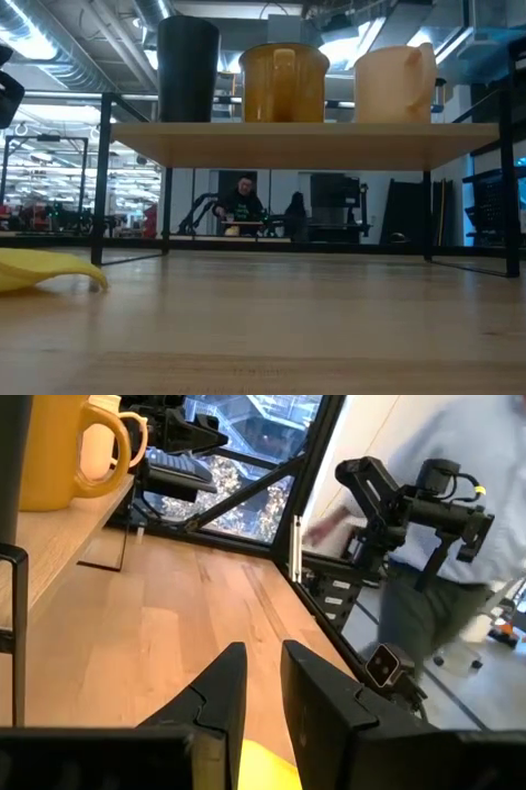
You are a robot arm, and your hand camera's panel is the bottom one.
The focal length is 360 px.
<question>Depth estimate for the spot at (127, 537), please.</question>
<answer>It's about 69.7 cm away.</answer>
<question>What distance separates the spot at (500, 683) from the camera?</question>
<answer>That's 260.9 cm.</answer>
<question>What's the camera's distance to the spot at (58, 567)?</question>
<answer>19.4 cm from the camera.</answer>
